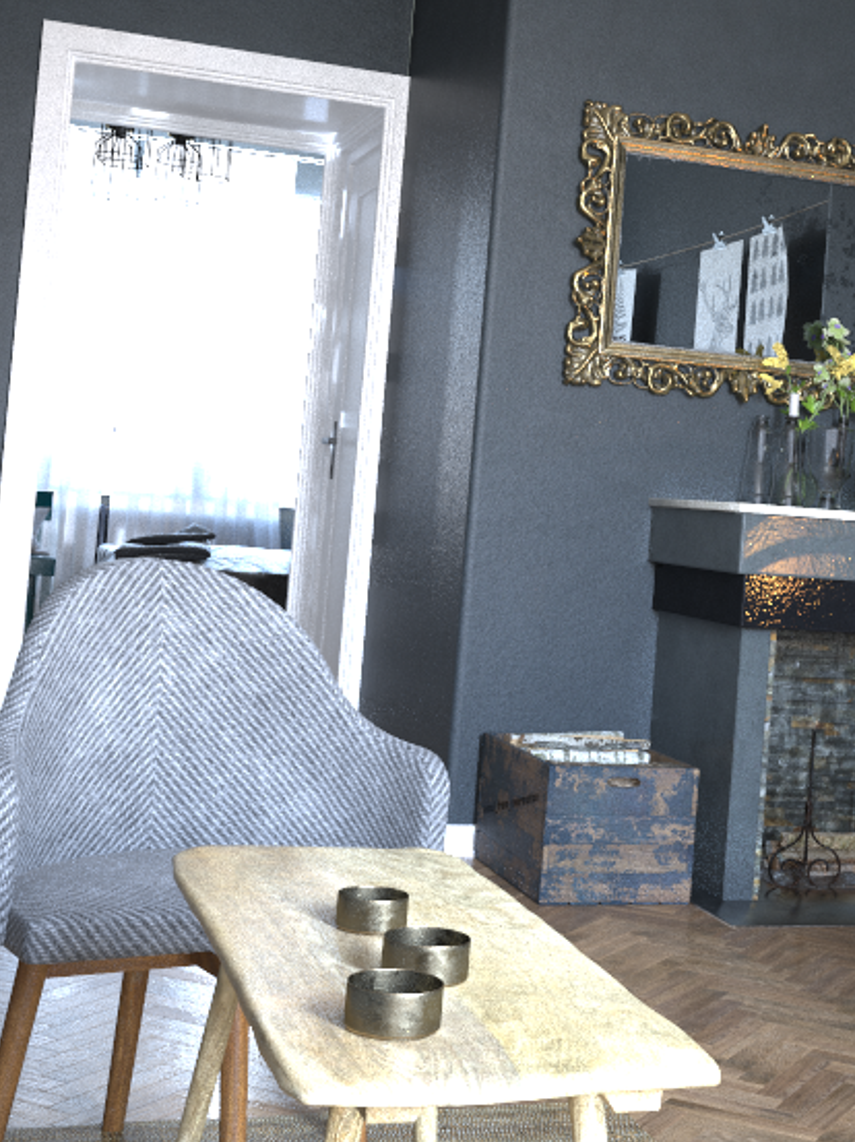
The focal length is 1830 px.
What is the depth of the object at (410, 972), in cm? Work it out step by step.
Edges: (397, 888), (397, 1039)
Real size ~ 12.2 cm
Size in the image = 1039 - 888 = 151 px
Distance from the camera = focal length * real size / size in the image = 1830 * 12.2 / 151 = 147.9 cm
